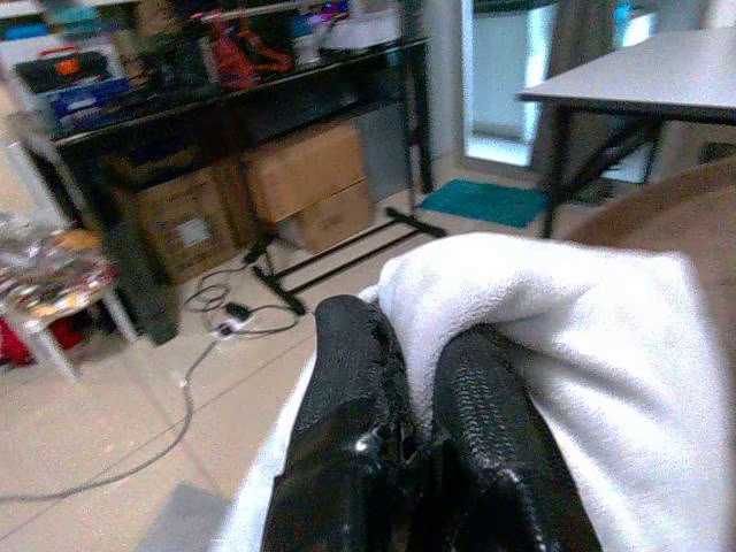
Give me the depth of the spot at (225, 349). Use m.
About 1.328m from the camera.
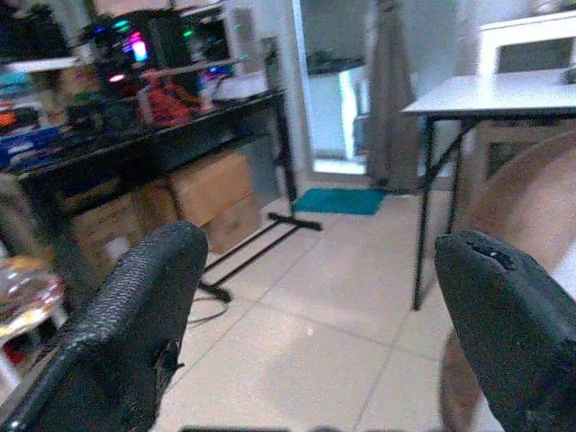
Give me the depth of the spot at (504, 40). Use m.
About 1.267m from the camera.
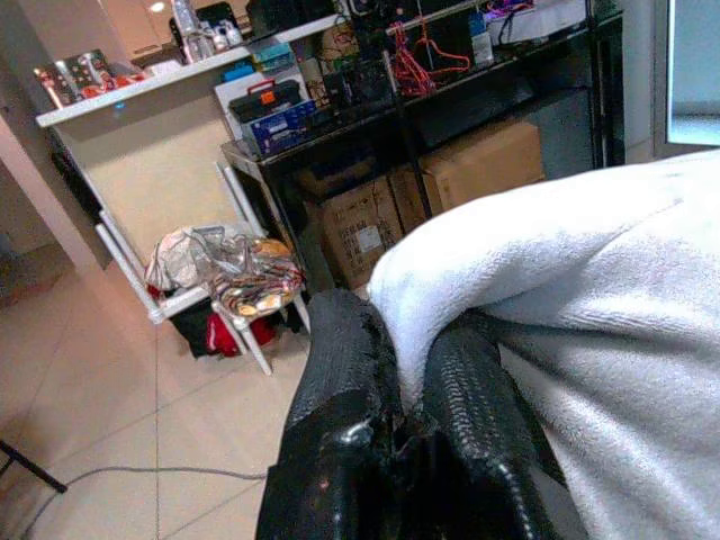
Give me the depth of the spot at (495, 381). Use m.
About 0.066m from the camera.
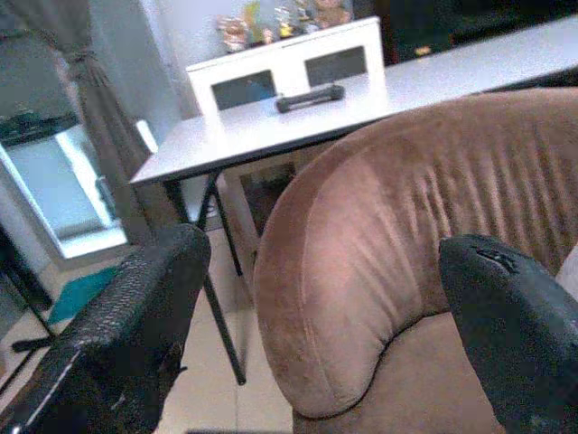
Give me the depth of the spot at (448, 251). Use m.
About 0.097m from the camera.
